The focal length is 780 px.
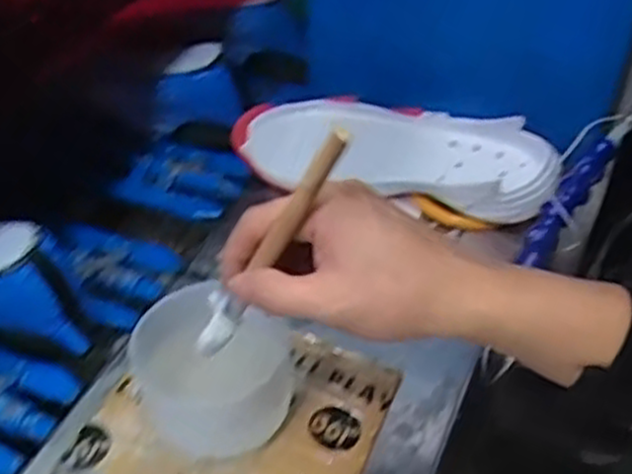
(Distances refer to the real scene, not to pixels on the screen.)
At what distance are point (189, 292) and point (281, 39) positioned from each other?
42.8cm

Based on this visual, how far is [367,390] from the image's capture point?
52.4 centimetres

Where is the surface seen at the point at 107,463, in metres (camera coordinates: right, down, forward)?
(-0.130, 0.141, 0.490)

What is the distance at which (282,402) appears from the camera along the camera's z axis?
1.662ft

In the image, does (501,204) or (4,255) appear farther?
(501,204)

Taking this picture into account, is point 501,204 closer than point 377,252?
No

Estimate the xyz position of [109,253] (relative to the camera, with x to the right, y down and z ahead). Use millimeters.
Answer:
(-181, 14, 686)

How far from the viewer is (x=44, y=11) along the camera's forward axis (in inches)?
40.40

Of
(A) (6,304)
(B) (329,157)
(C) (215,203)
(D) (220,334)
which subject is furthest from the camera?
(C) (215,203)

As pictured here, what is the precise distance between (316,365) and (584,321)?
22.2cm

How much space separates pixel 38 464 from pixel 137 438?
0.07 m

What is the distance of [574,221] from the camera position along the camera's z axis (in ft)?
1.85

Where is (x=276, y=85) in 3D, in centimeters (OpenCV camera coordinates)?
(-4.4, -17.1, 88.2)

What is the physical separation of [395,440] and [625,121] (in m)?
0.30

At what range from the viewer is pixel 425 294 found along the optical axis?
0.37m

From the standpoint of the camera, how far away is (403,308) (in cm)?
37.0

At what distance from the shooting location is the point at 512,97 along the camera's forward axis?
2.571ft

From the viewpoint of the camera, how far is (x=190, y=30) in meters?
0.90

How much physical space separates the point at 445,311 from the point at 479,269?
0.088ft

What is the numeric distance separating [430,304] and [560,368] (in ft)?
0.25

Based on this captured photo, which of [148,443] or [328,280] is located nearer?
[328,280]

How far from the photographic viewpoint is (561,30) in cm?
68.3

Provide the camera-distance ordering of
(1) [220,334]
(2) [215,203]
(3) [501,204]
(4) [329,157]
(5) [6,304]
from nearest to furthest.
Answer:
(4) [329,157]
(1) [220,334]
(5) [6,304]
(3) [501,204]
(2) [215,203]
